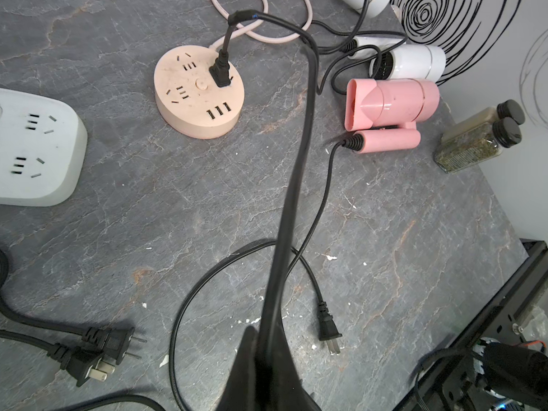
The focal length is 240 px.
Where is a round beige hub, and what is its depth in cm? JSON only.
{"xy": [198, 96], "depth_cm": 29.2}
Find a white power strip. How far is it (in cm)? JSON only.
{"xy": [3, 146], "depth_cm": 21.5}
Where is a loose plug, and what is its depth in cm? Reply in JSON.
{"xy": [329, 331], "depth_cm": 28.0}
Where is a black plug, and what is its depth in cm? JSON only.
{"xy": [220, 71], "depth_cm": 29.0}
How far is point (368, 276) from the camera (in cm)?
34.0
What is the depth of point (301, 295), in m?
0.301
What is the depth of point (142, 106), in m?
0.296
